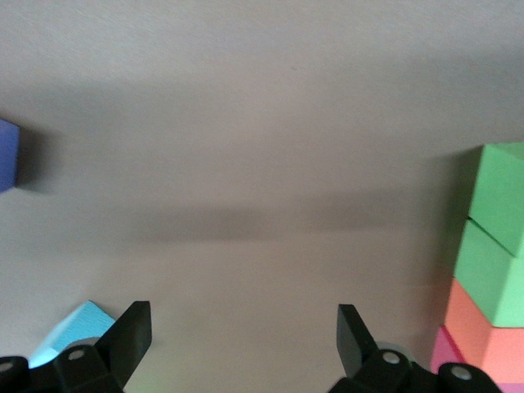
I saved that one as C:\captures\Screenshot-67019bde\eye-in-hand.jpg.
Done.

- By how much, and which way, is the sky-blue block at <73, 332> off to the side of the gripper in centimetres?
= 17.1 left
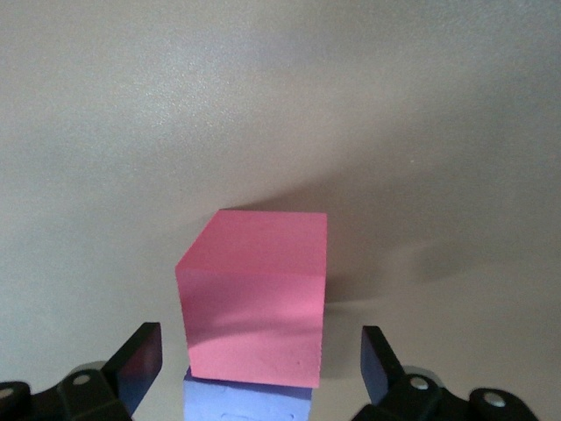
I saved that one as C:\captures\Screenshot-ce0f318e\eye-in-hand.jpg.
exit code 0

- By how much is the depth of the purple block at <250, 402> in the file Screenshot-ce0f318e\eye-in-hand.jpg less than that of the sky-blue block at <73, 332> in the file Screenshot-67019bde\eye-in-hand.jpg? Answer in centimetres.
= 13.8
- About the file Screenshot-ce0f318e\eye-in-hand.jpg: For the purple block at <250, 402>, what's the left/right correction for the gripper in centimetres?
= 0.5 left
